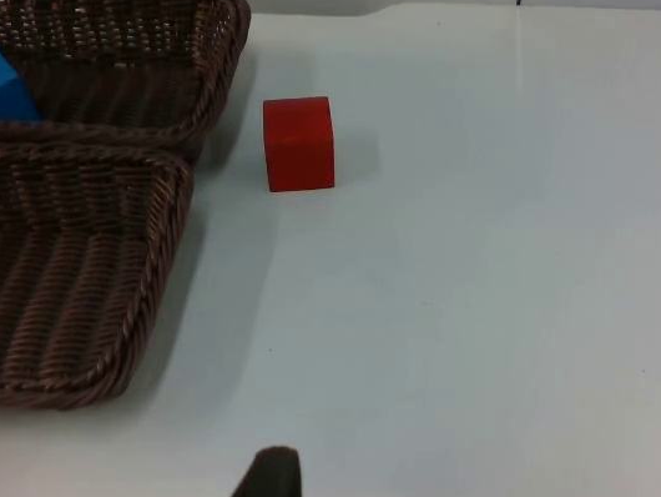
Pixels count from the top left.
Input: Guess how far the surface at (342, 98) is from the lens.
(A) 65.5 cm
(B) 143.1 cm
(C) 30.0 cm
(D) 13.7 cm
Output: (A)
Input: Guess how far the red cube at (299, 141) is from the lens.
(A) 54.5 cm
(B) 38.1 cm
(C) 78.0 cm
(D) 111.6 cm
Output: (A)
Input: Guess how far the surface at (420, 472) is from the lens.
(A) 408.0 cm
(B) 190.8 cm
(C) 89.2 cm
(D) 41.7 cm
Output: (D)
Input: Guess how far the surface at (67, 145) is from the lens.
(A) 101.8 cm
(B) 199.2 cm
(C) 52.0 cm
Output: (C)
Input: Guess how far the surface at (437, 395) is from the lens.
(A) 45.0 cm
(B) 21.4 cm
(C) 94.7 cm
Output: (A)
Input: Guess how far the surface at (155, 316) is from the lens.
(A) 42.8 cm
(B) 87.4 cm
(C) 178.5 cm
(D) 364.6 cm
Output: (A)
